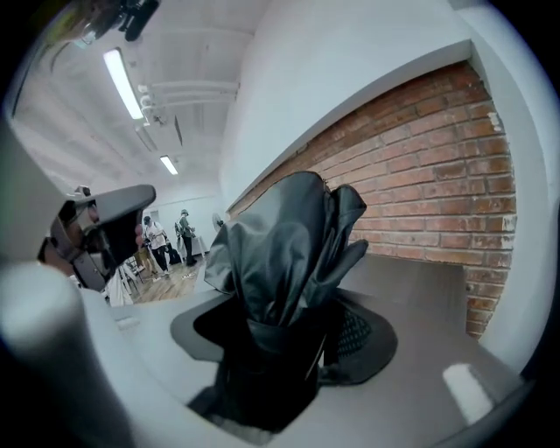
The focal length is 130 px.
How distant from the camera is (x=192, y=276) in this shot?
2.523 m

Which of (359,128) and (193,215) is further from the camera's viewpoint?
(193,215)

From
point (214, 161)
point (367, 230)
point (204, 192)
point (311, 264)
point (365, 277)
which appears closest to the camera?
point (311, 264)

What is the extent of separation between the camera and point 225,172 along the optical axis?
292.9 cm

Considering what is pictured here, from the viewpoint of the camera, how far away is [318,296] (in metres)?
0.073

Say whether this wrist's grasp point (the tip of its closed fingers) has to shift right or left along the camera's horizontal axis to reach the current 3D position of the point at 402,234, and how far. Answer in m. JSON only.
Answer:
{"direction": "right", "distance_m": 0.504}

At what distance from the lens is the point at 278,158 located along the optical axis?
2.971 ft

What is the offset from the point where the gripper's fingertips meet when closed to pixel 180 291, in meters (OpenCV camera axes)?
(-1.768, 1.195, 1.725)

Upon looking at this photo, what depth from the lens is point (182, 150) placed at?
262.7 cm

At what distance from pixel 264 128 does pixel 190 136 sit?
2609 millimetres

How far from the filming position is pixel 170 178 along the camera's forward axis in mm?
3678

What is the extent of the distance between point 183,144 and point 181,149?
232 mm

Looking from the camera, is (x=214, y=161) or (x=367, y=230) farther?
(x=214, y=161)

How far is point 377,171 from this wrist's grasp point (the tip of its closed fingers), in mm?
609

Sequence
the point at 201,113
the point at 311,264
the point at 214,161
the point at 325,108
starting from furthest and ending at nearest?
the point at 214,161 → the point at 201,113 → the point at 325,108 → the point at 311,264

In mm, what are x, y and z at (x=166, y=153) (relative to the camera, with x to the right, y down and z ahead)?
(-2661, -1586, 2284)

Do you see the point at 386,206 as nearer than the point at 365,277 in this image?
No

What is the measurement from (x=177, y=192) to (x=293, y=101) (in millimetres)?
4918

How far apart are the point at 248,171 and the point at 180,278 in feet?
9.318

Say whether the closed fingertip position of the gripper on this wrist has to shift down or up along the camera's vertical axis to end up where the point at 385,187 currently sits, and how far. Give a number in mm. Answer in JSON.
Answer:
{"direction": "up", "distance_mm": 193}

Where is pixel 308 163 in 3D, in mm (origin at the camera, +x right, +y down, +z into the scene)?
(181, -384, 812)

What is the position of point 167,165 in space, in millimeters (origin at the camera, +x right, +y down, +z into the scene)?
(-3055, -1504, 2735)

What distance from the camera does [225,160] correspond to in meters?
2.740

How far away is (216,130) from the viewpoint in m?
2.411

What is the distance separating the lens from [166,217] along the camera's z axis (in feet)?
12.228

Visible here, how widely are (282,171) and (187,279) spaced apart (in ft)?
9.537

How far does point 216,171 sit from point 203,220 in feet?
5.887
